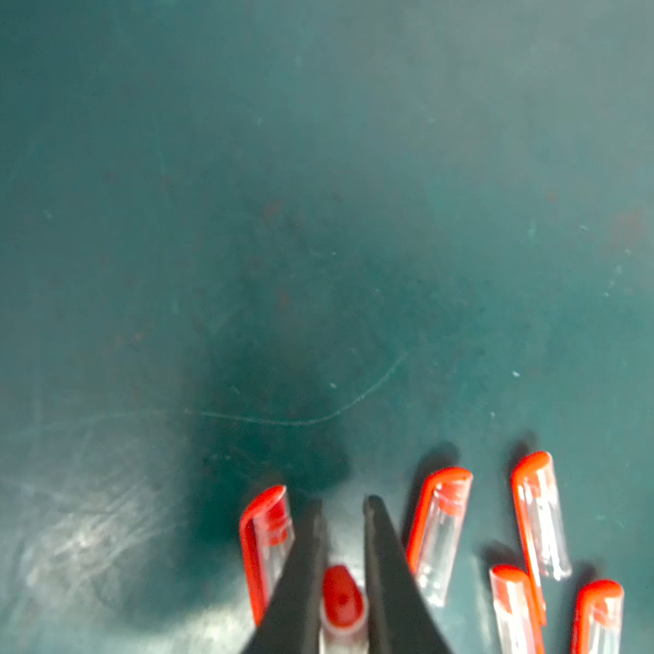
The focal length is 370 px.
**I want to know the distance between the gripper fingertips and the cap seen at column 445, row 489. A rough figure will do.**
3 centimeters

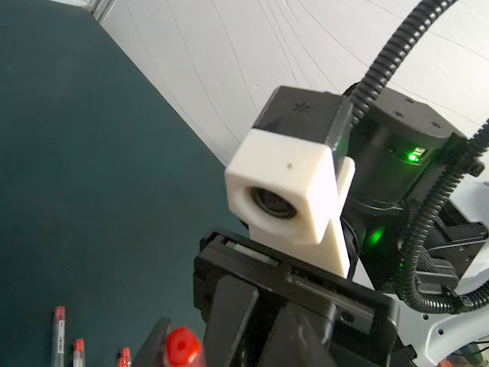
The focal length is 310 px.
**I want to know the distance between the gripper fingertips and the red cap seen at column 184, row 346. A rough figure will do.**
3 centimeters

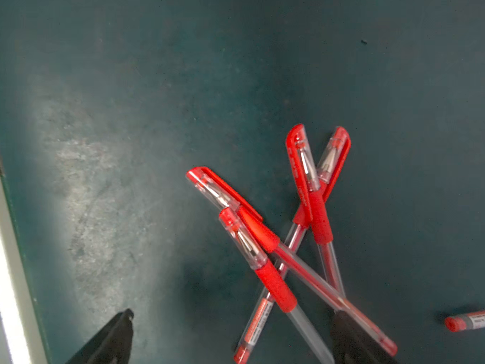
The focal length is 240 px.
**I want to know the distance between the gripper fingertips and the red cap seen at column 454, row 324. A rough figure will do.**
17 centimeters

